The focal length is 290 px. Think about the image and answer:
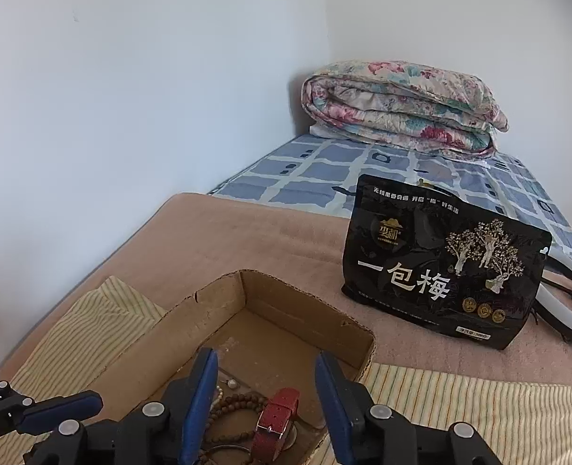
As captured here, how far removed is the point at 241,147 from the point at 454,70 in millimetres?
1131

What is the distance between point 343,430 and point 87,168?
1.634 ft

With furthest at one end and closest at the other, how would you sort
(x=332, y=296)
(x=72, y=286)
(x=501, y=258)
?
(x=72, y=286), (x=332, y=296), (x=501, y=258)

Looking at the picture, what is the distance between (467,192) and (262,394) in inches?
28.73

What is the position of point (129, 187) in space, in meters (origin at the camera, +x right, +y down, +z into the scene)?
(-0.287, -0.094, 0.481)

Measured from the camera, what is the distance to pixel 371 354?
0.694 ft

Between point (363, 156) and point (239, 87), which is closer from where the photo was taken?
point (239, 87)

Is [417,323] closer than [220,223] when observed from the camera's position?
Yes

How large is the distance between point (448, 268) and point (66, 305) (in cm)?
52.8

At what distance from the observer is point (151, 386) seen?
0.23 meters

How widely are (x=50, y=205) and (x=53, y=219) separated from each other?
23 millimetres

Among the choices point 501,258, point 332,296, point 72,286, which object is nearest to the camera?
point 501,258

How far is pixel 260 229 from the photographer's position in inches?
19.29

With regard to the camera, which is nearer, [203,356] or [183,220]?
[203,356]

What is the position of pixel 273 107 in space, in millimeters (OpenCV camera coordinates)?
(-36, -421, 909)

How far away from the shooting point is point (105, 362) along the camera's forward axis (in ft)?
0.85

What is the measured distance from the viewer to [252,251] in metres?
0.44

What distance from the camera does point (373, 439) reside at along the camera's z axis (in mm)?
65

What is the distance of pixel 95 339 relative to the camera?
0.944ft

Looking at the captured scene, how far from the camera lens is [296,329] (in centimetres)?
29.6

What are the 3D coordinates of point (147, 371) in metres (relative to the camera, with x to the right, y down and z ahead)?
(-0.132, 0.129, 0.230)

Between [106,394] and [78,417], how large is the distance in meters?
0.10

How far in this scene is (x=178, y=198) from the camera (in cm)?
57.6
